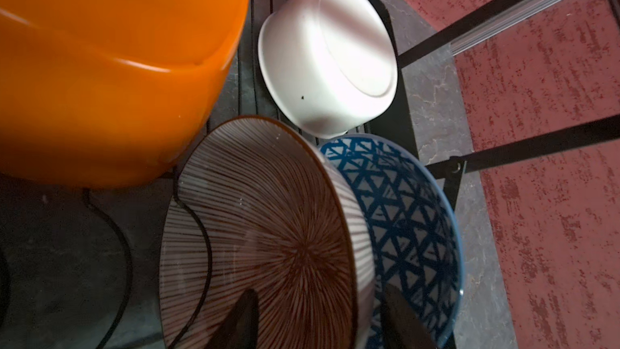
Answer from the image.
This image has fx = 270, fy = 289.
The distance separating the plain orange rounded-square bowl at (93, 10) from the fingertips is 10cm.
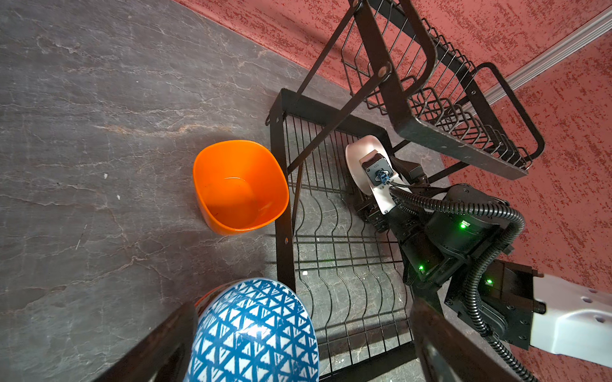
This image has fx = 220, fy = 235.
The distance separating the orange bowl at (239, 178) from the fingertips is 27cm.
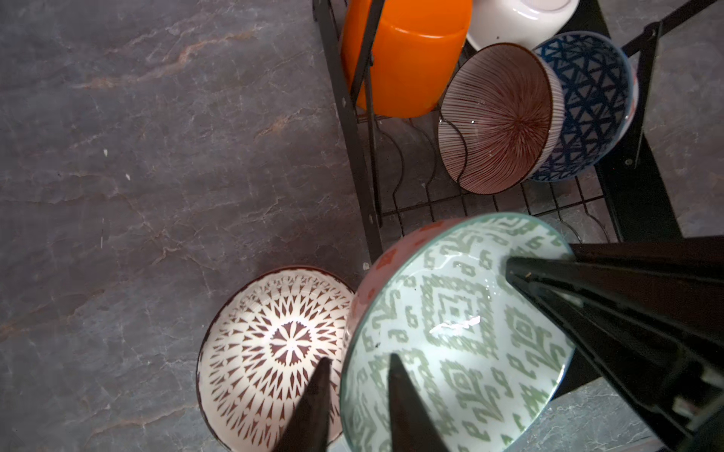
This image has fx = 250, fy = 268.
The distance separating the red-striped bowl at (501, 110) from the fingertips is 26cm.
